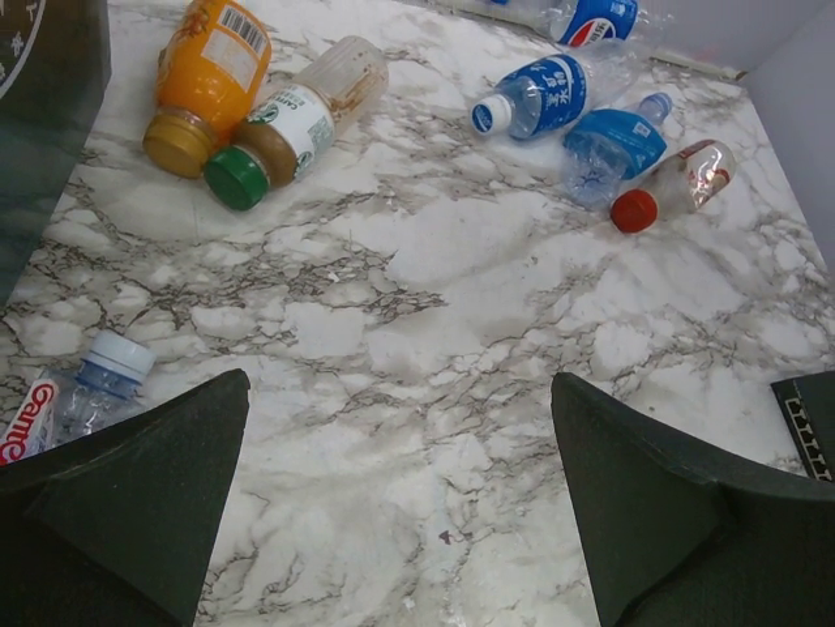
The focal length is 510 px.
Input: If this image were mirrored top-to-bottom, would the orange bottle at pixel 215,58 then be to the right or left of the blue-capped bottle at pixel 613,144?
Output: Left.
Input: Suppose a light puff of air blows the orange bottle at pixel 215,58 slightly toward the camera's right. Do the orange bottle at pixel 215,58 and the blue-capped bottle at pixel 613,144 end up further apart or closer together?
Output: Closer together.
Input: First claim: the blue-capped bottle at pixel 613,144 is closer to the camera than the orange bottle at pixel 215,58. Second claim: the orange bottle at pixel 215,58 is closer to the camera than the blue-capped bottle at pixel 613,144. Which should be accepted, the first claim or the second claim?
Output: The second claim.
